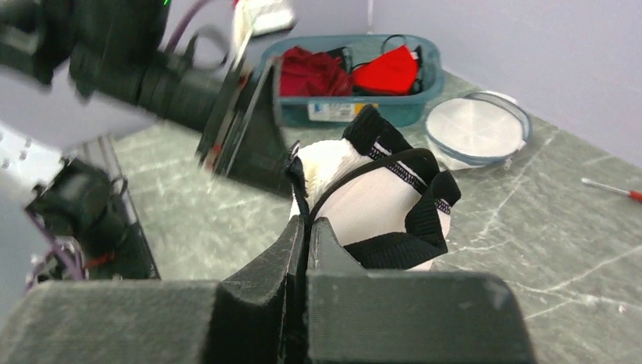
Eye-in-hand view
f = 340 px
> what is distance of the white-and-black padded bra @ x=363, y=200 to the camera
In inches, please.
Around 6.7 in.
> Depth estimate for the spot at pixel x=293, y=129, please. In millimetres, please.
I'd say 673 mm.
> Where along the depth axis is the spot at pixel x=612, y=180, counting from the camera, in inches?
The camera is 20.6 in from the spot at pixel x=612, y=180.
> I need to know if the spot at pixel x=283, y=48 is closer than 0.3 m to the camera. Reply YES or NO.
NO.
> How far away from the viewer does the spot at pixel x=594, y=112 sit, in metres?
It's roughly 0.558 m from the lens.
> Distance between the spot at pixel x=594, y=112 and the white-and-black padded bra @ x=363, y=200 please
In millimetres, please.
About 599 mm.
